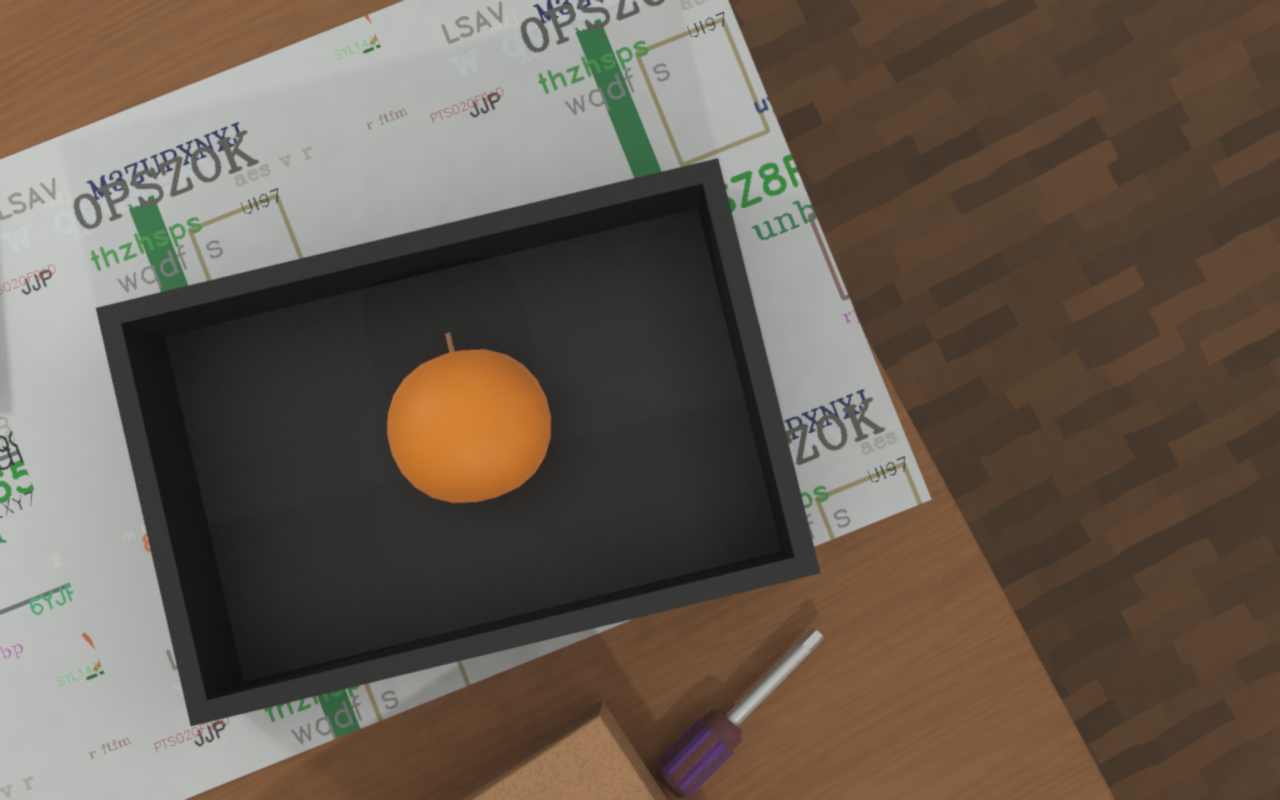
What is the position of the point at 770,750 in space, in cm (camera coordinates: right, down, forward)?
(6.6, 17.8, 84.3)

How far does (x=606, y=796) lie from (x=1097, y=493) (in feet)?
3.428

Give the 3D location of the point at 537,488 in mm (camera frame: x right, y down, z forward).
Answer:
(-52, 45, 845)

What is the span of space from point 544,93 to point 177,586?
0.308 metres

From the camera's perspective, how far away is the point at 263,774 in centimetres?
84.3

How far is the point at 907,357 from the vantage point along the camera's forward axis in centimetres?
171.3

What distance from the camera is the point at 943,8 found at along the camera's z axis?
5.678 ft

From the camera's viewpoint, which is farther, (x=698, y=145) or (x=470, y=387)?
(x=698, y=145)

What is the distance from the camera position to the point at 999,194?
1.721 meters

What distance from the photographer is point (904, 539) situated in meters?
0.848

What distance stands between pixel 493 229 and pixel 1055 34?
1.115 metres

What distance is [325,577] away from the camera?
84.3 cm

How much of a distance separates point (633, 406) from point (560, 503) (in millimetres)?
62

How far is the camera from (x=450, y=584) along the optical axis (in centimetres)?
84.3

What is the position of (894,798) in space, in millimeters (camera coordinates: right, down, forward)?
(129, 202, 842)

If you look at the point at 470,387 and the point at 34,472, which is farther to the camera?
the point at 34,472

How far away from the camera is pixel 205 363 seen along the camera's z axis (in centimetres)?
84.9

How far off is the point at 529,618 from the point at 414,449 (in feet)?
0.323

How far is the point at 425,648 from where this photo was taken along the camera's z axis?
77.0cm

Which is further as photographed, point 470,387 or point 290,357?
point 290,357

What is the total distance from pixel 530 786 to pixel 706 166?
30.4 centimetres
